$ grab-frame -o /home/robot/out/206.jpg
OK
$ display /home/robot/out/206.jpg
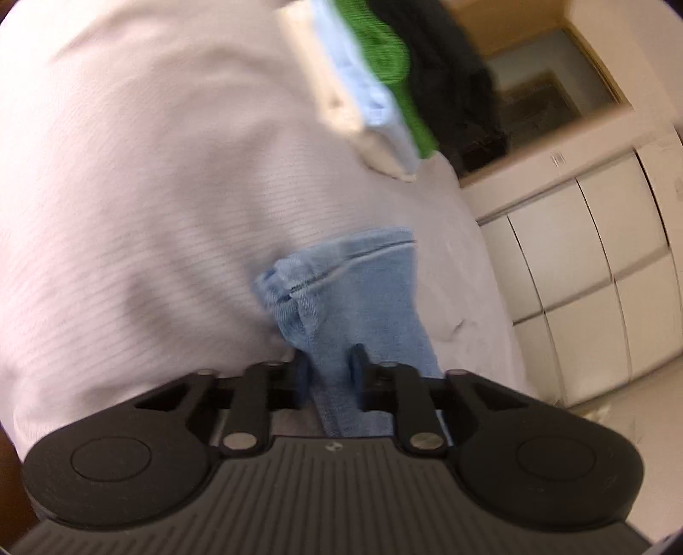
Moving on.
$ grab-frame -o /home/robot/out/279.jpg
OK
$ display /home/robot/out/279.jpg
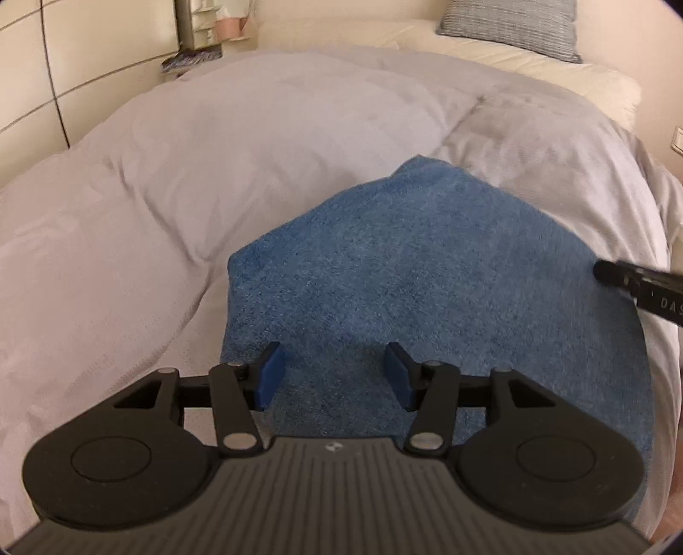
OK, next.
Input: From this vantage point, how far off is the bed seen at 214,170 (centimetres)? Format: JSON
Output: {"result_cm": 31.6}
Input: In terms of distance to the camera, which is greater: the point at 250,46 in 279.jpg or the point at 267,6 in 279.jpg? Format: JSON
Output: {"result": "point at 250,46 in 279.jpg"}
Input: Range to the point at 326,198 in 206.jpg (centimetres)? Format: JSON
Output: {"result_cm": 21.0}
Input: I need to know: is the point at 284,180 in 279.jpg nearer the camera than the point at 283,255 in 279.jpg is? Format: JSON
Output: {"result": false}
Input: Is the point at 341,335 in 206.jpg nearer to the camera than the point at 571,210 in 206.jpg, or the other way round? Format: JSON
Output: {"result": "point at 341,335 in 206.jpg"}
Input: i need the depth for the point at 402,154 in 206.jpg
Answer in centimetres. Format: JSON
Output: {"result_cm": 41.7}
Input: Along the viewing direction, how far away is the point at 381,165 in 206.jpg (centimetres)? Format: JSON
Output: {"result_cm": 40.2}
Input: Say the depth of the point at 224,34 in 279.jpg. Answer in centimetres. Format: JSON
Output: {"result_cm": 123.1}
